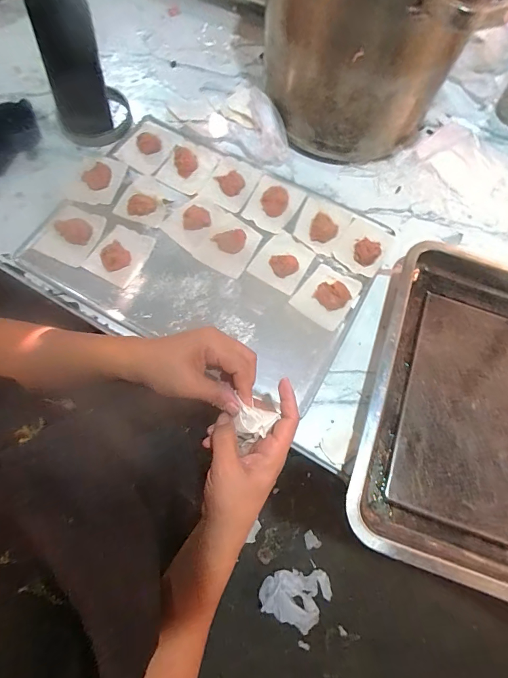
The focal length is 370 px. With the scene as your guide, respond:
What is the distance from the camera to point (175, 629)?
31.2cm

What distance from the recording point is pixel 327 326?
511mm

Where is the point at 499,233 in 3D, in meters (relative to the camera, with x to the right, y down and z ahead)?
(0.385, -0.165, 0.587)

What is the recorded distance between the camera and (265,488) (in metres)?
0.322

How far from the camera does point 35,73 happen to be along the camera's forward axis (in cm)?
66.4

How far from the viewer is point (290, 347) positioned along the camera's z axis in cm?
49.7

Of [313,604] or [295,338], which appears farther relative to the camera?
[313,604]

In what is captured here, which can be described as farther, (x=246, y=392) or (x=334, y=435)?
(x=334, y=435)

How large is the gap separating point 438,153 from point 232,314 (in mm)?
449

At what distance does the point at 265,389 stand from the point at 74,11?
0.591 m

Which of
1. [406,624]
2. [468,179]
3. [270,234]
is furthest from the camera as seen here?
[406,624]

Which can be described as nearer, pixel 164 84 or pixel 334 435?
pixel 334 435

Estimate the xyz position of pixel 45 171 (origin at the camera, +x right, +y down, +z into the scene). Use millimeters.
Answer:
(-328, -264, 589)

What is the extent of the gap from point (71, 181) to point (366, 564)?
3.591 ft

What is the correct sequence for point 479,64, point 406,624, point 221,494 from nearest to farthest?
point 221,494 < point 479,64 < point 406,624

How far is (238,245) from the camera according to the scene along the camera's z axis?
0.544 m

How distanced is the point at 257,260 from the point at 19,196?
1.245 feet

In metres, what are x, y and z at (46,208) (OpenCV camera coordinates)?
(-0.310, -0.194, 0.558)

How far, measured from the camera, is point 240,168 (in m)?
0.591

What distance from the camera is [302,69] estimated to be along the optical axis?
0.531m

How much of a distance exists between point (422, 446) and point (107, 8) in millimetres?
974

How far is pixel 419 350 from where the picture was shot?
50.0 centimetres

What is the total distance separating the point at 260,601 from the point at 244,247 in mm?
903
